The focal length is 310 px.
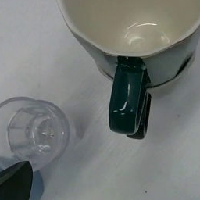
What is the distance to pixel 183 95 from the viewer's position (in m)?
0.34

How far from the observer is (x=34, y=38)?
38.2 cm

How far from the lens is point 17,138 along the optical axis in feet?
0.99

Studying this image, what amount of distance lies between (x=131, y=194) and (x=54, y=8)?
237mm

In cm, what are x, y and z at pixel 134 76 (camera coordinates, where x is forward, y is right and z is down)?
(16.2, 1.8, -1.2)

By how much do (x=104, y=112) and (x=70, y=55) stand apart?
7.9cm

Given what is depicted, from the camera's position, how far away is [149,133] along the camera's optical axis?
0.34 meters

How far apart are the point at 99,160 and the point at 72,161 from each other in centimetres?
3.2

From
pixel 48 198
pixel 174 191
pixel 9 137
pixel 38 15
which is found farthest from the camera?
pixel 38 15

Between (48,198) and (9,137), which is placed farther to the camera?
(48,198)

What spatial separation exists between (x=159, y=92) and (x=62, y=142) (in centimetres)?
12.3

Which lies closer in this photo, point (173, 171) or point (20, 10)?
point (173, 171)

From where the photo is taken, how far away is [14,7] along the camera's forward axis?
394 mm

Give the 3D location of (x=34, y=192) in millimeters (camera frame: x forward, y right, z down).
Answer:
(331, -70, 100)

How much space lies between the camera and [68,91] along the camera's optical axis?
1.196 feet

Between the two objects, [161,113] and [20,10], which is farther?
[20,10]

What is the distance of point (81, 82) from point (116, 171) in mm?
110

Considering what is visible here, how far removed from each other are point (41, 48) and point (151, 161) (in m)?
0.19

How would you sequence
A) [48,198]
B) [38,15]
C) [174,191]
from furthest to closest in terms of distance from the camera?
[38,15] > [48,198] > [174,191]

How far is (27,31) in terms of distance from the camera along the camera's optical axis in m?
0.39

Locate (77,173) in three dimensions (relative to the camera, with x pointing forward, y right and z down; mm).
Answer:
(350, -25, 85)

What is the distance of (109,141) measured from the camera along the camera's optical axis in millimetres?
347

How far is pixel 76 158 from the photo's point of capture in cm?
35.3
